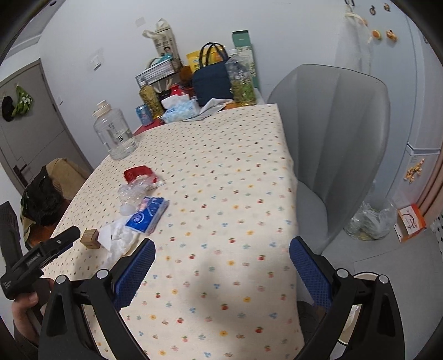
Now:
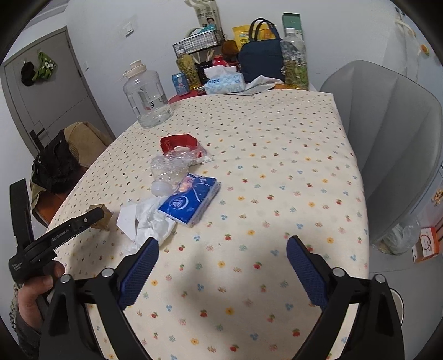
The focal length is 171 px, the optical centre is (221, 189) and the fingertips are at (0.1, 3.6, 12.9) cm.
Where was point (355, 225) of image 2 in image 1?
[276, 218]
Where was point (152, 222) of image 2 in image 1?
[121, 234]
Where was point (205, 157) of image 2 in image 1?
[159, 181]
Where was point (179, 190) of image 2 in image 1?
[139, 210]
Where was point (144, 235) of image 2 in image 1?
[117, 244]
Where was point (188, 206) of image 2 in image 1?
[144, 220]
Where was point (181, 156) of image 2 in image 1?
[140, 183]
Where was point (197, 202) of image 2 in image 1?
[150, 216]
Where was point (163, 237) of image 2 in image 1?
[129, 244]
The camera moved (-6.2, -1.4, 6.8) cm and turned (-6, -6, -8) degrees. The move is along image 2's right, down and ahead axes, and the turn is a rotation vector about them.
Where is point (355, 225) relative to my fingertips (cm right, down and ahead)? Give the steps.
Match in image 1: (276, 218)
Lens distortion: too large to triangulate
Depth ≈ 14.9 cm
Right of the camera ≈ 15.6 cm
Down from the camera ≈ 4.1 cm
From the fingertips = (right, down, depth) - fingertips = (15.6, 4.1, 14.9) - (0.1, 3.6, 12.9) = (15.5, 0.5, 2.0) cm
Between the fingers? no
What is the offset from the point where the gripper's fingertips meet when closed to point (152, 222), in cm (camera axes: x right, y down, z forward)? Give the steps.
Match in image 1: (121, 234)
Lens distortion: too large to triangulate
Depth ≈ 19.7 cm
Right of the camera ≈ -8.5 cm
Down from the camera ≈ 4.0 cm
From the fingertips = (right, down, depth) - fingertips = (-8.5, 4.0, 19.7) - (0.1, 3.6, 12.9) = (-8.6, 0.4, 6.8) cm
Between the fingers? no
